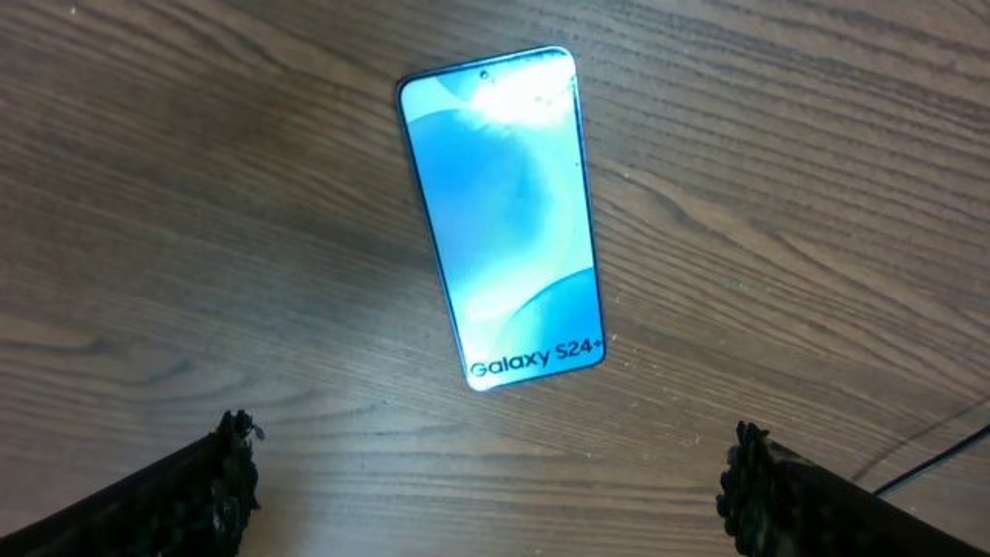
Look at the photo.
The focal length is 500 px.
What's the image-vertical offset of the phone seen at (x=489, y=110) from the gripper's line in the wrist camera?
Answer: Up by 4.3 cm
how far forward along the gripper's axis is the phone relative to the finger tips
Answer: 15.0 cm
